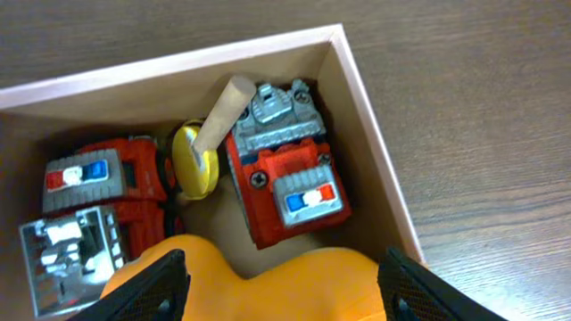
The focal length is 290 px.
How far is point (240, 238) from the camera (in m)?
0.220
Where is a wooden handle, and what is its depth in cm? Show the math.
Position in the image: (238, 93)
Edges: (212, 109), (234, 123)
Span in the image = sqrt((234 - 212)^2 + (123 - 109)^2) = 26 px
True span ≈ 1.4 cm
Depth = focal length * true span / span in the image = 290 * 1.4 / 26 = 15.6 cm
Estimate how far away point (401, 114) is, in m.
0.255
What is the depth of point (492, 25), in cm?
28.5
